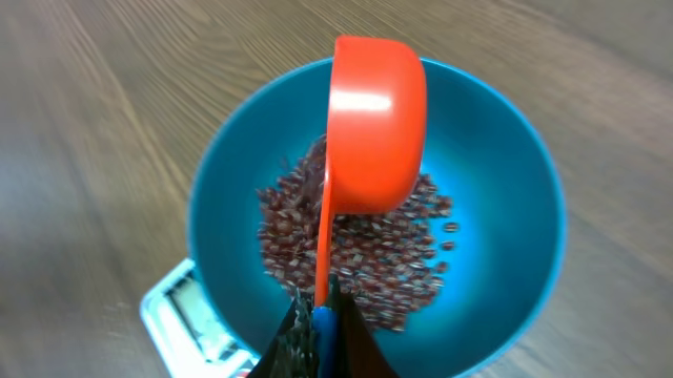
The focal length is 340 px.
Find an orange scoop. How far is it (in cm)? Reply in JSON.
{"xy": [376, 88], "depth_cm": 10.2}
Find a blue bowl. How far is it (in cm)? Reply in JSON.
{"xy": [487, 161], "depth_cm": 18.5}
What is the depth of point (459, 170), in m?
0.207
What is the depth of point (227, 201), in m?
0.190
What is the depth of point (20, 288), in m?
0.266
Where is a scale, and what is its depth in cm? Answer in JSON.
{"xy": [202, 352], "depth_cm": 21.3}
